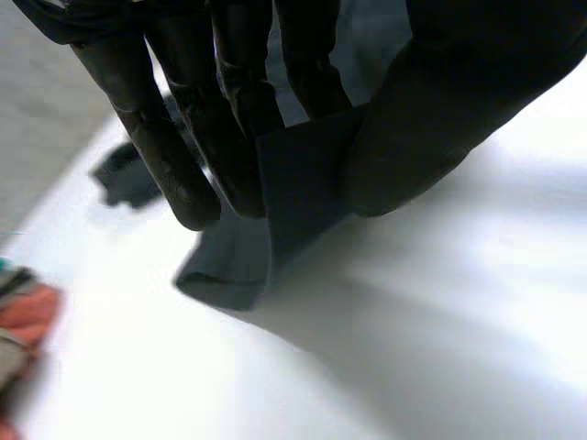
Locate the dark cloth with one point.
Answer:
[293,193]

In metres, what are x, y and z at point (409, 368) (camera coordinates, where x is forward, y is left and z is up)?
(0.188, -0.060, -0.076)

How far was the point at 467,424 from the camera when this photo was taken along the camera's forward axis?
163mm

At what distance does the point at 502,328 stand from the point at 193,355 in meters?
0.20

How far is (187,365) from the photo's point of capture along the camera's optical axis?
264 mm

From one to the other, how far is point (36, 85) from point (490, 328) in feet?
2.65

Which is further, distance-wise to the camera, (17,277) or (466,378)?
(17,277)

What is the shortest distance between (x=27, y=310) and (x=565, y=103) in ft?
1.64

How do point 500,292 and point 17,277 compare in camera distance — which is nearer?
point 500,292

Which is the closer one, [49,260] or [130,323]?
[130,323]

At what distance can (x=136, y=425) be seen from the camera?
0.26 metres

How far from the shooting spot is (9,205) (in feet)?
2.15

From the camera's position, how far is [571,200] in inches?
7.49

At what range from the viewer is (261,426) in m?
0.21

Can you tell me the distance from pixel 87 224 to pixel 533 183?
522 mm

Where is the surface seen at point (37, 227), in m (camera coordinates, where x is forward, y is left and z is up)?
(0.629, 0.453, -0.008)

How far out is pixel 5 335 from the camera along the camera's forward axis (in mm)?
308

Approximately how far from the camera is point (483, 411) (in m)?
0.17
